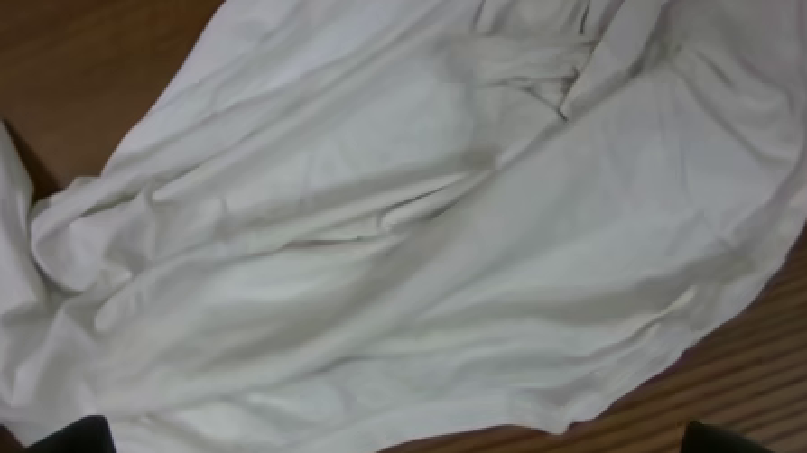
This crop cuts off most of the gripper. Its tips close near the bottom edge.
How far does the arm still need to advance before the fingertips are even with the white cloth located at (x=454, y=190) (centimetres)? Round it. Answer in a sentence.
Only counting the approach direction, the white cloth is forward of the fingertip plane by 23 centimetres.

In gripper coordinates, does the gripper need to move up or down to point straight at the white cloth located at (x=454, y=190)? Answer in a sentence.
In the tool frame, the vertical direction toward the white cloth located at (x=454, y=190) is down.

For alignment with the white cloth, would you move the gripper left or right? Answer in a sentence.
The white cloth is positioned to the gripper's right.

